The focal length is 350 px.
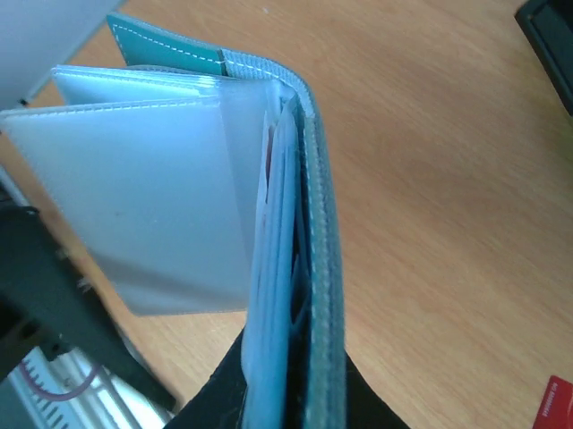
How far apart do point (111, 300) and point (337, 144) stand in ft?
1.006

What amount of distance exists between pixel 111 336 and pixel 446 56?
406mm

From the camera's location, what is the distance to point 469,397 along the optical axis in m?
0.293

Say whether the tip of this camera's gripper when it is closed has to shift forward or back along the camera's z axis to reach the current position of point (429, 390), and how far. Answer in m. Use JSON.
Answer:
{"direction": "forward", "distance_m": 0.206}

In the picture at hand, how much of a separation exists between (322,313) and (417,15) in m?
0.435

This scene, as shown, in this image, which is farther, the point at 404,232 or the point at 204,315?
the point at 204,315

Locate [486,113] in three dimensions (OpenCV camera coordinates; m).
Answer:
(0.202, -0.099, 0.348)

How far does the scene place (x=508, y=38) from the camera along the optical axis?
36.2 centimetres

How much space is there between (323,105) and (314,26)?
109 millimetres

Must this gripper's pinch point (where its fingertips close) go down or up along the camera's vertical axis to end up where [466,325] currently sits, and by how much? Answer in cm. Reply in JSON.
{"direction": "down", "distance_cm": 6.6}

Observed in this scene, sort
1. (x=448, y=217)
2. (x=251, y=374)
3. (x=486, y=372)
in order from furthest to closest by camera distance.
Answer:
(x=448, y=217) > (x=486, y=372) > (x=251, y=374)

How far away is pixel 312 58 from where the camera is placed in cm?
41.2

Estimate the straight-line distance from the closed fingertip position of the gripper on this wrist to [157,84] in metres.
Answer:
0.077

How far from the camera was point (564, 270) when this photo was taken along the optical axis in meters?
0.300

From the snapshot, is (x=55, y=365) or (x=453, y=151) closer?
(x=453, y=151)

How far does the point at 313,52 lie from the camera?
41.3 cm

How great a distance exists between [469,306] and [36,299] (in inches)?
12.64

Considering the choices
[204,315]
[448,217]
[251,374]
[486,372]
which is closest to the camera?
[251,374]

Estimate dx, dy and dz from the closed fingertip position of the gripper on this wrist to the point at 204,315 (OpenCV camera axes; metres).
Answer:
(-0.083, 0.075, 0.271)

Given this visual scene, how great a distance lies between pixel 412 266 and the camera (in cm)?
33.0

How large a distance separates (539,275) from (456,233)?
0.246 feet

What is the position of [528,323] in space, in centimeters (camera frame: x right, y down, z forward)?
(20.8, 9.5, 29.6)

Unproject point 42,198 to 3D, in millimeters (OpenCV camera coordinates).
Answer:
(-315, -17, 455)

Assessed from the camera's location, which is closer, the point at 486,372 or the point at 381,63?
the point at 486,372

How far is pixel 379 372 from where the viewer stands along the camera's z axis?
0.314 metres

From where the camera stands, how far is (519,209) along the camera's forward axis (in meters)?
0.320

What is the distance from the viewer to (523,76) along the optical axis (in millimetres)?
349
